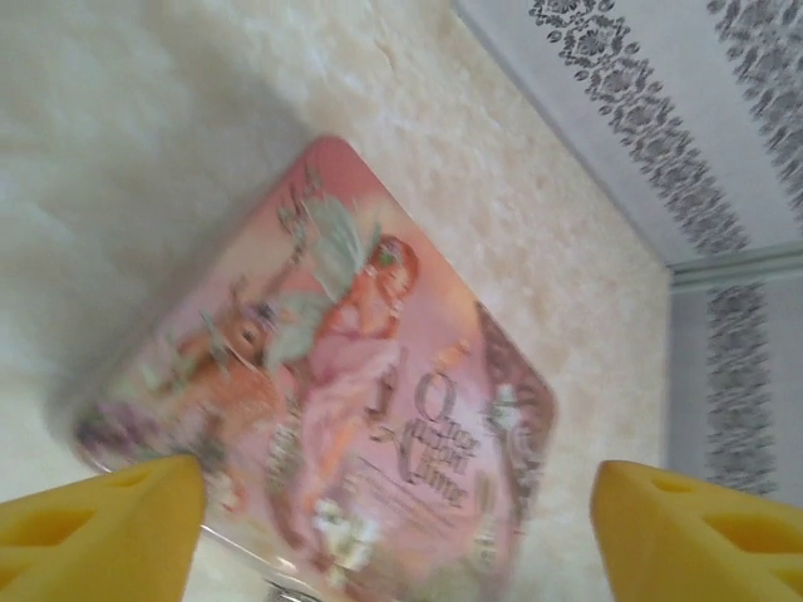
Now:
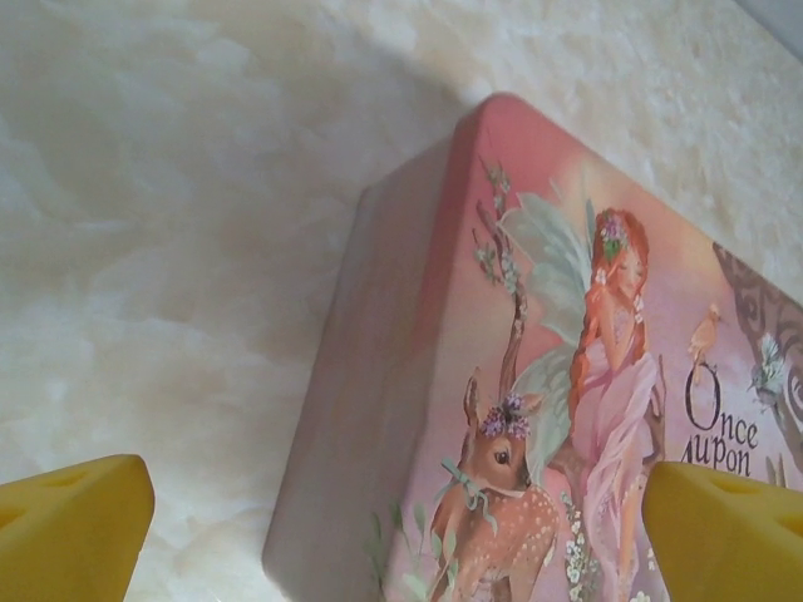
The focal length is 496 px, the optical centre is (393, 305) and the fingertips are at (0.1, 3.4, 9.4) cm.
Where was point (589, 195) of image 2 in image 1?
[380, 220]
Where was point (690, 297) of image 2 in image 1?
[445, 325]
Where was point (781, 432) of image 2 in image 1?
[496, 458]
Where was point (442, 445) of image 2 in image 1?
[205, 301]
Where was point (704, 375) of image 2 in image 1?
[439, 382]
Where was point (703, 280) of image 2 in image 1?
[460, 320]
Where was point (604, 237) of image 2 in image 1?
[382, 249]
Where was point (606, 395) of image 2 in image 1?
[349, 347]
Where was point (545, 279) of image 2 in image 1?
[325, 249]
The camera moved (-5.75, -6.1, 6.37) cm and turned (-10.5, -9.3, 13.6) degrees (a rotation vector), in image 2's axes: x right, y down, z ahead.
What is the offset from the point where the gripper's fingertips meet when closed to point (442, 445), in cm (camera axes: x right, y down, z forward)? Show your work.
In image 1: (205, 301)
Lens distortion: small
Without the rotation = (205, 301) rotated by (10.5, 9.3, -13.6) degrees = (284, 246)
Disparity in y = 246 - 445 = -199 px
Pixels from centre = 246 - 305 = -59 px
Depth = (focal length * move down - pixels from centre * move ahead) / disparity = (496 * (-6.1) - (-59) * 6.37) / (-199) = (-3025.6 - (-375.83)) / (-199) = -2649.77 / (-199) = 13.3 cm
Right of the camera = (x - centre x) * depth / focal length = (442 - 393) * 13.3 / 496 = 1.3 cm
Down from the camera = (y - centre y) * depth / focal length = (445 - 305) * 13.3 / 496 = 3.8 cm
Offset = (right, down, depth) - fingertips = (1.3, 3.8, 13.3) - (0.1, 3.4, 9.4) = (1.2, 0.4, 3.9) cm
Would closing now pinch that exact spot? no
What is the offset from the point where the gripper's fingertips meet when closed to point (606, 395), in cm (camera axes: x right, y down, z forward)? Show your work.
In image 1: (349, 347)
Lens distortion: small
Without the rotation = (349, 347) rotated by (10.5, 9.3, -13.6) degrees = (429, 256)
Disparity in x = 429 - 606 = -177 px
Pixels from centre = 429 - 393 = 36 px
Depth = (focal length * move right - pixels from centre * move ahead) / disparity = (496 * (-5.75) - 36 * 6.37) / (-177) = (-2852 - 229.32) / (-177) = -3081.32 / (-177) = 17.4 cm
Right of the camera = (x - centre x) * depth / focal length = (606 - 393) * 17.4 / 496 = 7.5 cm
Down from the camera = (y - centre y) * depth / focal length = (395 - 305) * 17.4 / 496 = 3.2 cm
Offset = (right, down, depth) - fingertips = (7.5, 3.2, 17.4) - (0.1, 3.4, 9.4) = (7.4, -0.2, 8.0) cm
Would closing now pinch that exact spot? no
